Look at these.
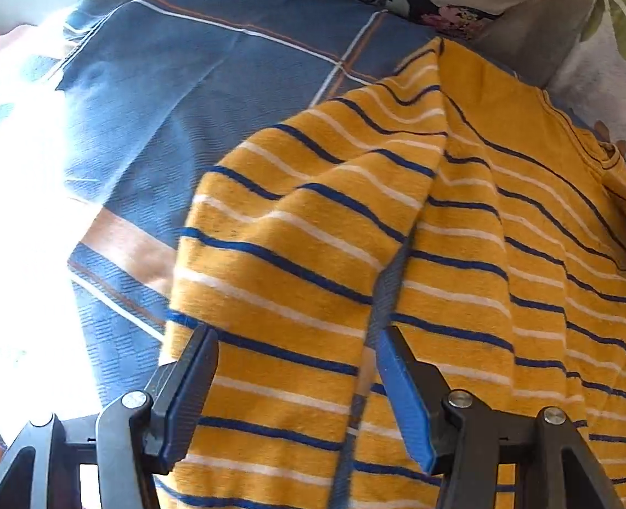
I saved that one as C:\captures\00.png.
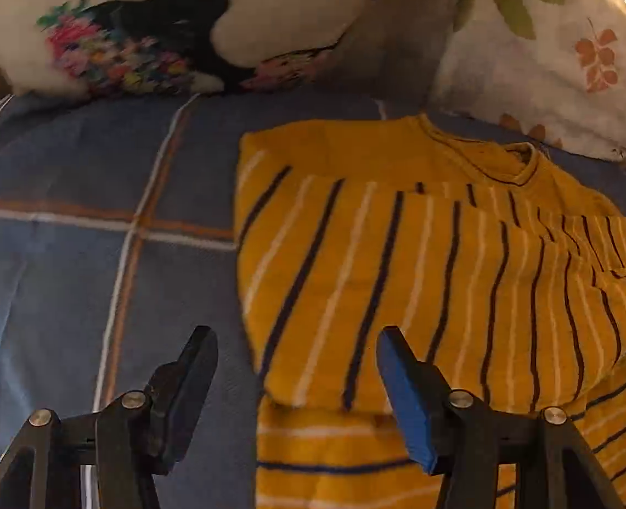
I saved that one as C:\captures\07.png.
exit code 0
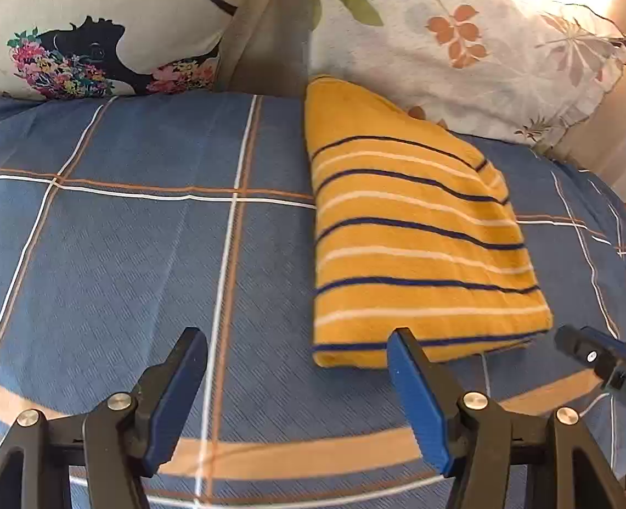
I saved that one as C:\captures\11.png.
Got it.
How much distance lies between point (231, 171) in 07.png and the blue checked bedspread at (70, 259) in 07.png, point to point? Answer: 5.1 in.
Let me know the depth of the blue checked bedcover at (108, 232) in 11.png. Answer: 9.2 in.
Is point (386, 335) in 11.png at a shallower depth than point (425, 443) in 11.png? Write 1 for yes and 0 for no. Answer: 0
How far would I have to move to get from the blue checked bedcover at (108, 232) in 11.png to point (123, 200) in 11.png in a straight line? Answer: 1.3 in.
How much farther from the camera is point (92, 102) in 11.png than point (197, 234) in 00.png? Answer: 5.5 in.
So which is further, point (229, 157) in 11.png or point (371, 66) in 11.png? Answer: Point (371, 66) in 11.png.
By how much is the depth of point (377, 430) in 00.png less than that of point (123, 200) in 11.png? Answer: 4.2 in.
